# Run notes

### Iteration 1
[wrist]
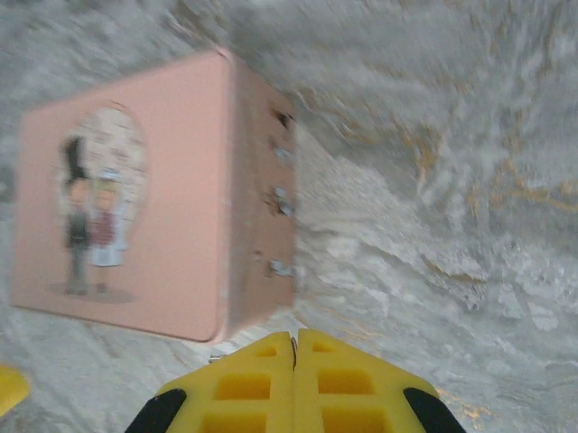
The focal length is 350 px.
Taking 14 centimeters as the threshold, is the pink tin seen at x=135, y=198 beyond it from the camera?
yes


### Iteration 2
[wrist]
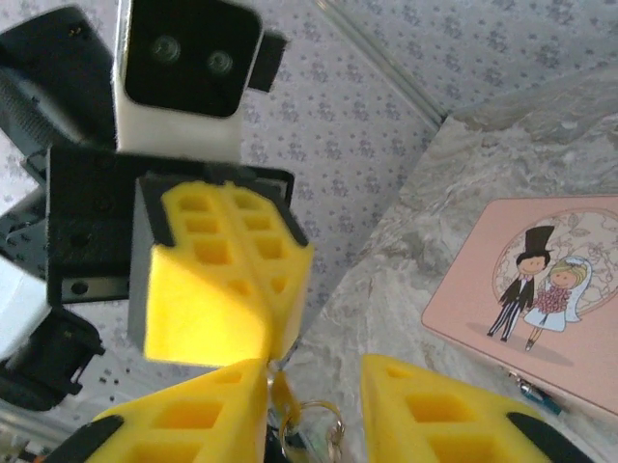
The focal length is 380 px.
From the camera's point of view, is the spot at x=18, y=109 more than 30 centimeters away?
no

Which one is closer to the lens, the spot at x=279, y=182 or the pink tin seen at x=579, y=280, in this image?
spot at x=279, y=182

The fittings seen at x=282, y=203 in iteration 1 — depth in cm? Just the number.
25.8


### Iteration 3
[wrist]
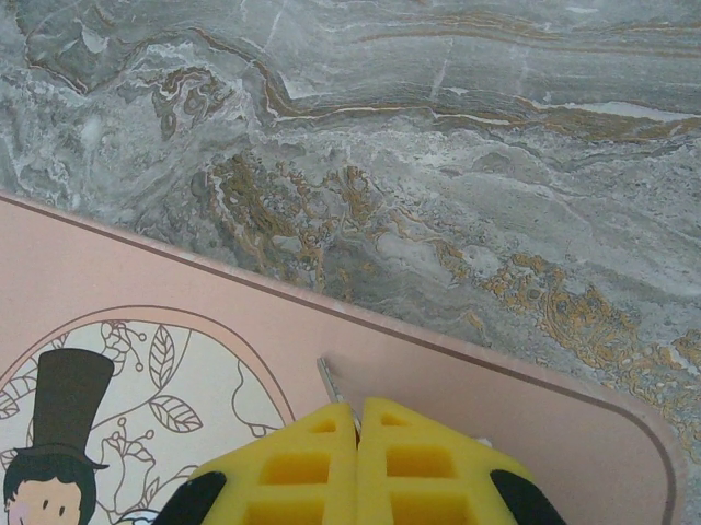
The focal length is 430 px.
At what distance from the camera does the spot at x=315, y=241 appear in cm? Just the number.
21.3

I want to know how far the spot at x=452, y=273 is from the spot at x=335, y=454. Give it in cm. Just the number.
13.5

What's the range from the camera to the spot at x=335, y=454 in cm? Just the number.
7.0

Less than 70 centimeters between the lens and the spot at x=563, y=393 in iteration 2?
yes


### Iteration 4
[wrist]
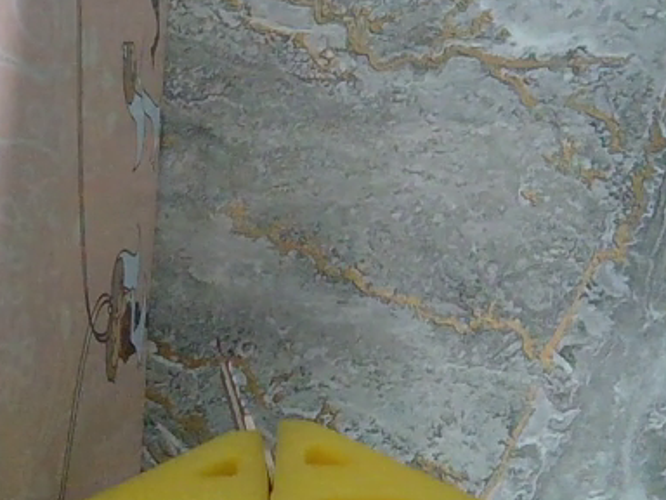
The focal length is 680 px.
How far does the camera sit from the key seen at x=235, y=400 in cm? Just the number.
14.3

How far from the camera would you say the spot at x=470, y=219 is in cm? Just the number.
14.7

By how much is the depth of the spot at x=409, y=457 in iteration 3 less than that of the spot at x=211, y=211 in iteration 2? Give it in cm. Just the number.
5.0

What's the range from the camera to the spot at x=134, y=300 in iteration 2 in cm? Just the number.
12.1

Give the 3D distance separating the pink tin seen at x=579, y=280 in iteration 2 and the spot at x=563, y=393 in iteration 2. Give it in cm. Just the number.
9.4

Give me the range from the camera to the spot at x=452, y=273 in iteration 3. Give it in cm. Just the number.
19.3

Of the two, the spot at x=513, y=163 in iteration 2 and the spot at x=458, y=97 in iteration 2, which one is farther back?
spot at x=458, y=97 in iteration 2

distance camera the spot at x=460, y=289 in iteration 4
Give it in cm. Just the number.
14.7

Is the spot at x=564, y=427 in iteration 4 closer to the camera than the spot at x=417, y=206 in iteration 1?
yes

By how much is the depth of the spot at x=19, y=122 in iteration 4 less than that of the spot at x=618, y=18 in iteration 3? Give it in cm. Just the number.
14.2

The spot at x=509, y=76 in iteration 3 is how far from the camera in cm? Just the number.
20.9

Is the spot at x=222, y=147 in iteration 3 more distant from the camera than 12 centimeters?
yes

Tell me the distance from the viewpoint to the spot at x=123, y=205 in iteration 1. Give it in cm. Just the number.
24.3

